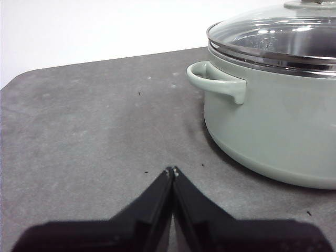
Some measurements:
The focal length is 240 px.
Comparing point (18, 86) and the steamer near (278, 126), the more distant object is point (18, 86).
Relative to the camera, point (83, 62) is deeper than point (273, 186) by 18.5 inches.
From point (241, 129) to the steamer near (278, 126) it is 1.5 inches.
